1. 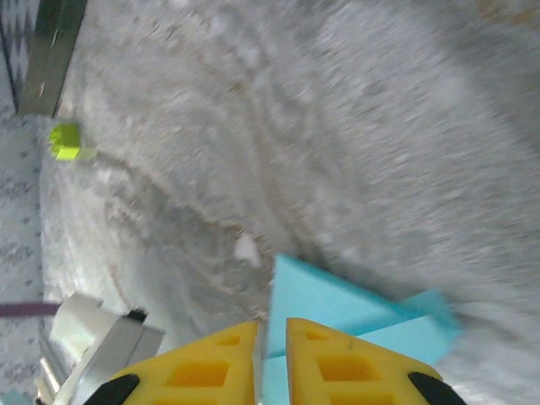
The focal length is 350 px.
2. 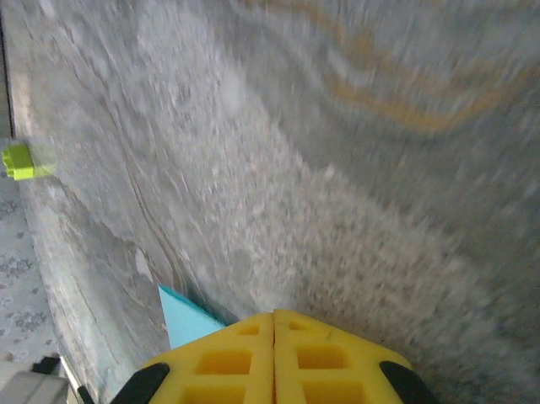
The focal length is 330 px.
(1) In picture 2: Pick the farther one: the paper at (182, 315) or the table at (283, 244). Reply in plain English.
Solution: Looks like the paper.
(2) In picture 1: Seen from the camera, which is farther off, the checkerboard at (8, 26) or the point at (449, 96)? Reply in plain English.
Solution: The checkerboard at (8, 26) lies farther out.
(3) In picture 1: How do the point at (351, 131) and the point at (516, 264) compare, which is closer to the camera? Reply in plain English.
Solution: The point at (516, 264).
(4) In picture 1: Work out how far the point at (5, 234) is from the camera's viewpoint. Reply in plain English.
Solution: Around 58.3 cm.
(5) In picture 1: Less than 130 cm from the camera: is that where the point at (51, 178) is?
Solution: yes
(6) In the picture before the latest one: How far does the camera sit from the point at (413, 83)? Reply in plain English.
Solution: That's 12.6 cm.
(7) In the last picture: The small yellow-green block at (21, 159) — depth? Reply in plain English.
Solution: Close to 38.7 cm.
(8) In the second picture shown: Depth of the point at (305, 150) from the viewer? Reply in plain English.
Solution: 8.1 cm.
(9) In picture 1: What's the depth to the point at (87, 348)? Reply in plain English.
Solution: The camera is 15.1 cm from the point at (87, 348).
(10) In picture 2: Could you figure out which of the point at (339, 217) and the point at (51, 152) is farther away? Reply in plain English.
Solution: I'd go with the point at (51, 152).
